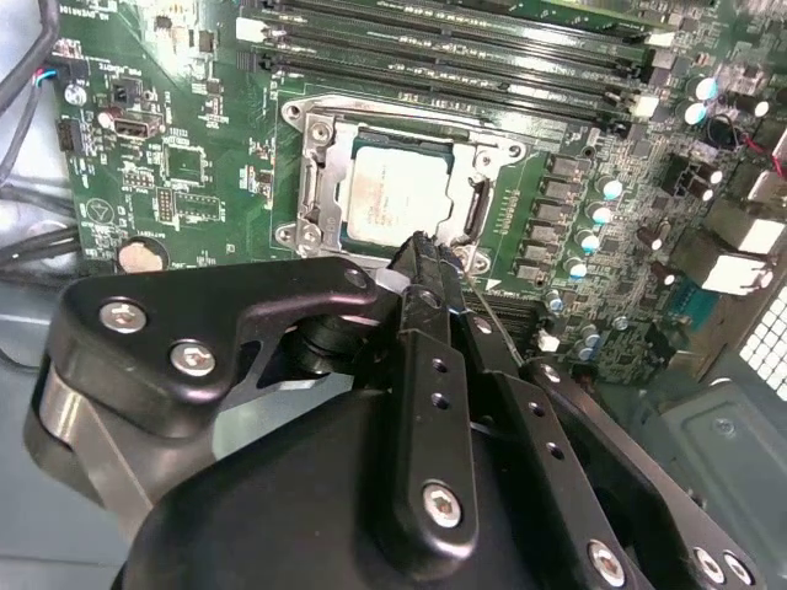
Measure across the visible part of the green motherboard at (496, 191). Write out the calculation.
Real size: about 29.3 cm
Edge pixels: (73, 191), (731, 191)
Size in the image = 731 - 73 = 658 px
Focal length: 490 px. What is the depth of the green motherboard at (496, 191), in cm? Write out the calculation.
Distance from the camera = focal length * real size / size in the image = 490 * 29.3 / 658 = 21.8 cm
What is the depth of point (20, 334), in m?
0.233
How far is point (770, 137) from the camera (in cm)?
19.5
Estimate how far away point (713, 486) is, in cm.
19.1
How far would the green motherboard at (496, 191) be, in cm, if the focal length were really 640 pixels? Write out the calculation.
Distance from the camera = focal length * real size / size in the image = 640 * 29.3 / 658 = 28.5 cm
